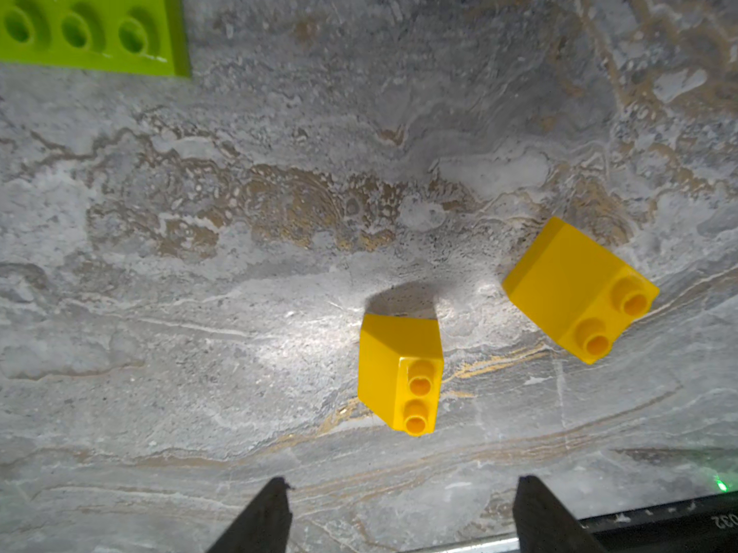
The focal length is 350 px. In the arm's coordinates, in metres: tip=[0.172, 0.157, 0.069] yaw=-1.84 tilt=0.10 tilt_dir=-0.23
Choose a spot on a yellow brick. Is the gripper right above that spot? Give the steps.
Yellow brick: at (397, 367)
Going straight down, the gripper lands at: (409, 412)
Offset right in the image ≈ -0.004 m
Offset up in the image ≈ 0.017 m
Image right, in the arm's axes = (cos(yaw), sin(yaw)) = (cos(-1.84), sin(-1.84)) = (-0.266, -0.964)
Image up, in the arm's axes = (-sin(yaw), cos(yaw)) = (0.964, -0.266)
Move = offset right × image right + offset up × image up = -0.004 × (-0.266, -0.964) + 0.017 × (0.964, -0.266) = (0.017, -0.001) m
Target = tip + move = (0.172, 0.157) + (0.017, -0.001) = (0.189, 0.156) m
Length of the move = √(0.017² + (-0.001)²) = 0.017 m
Lined up (within 0.02 m)? 0.017 < 0.02, so yes
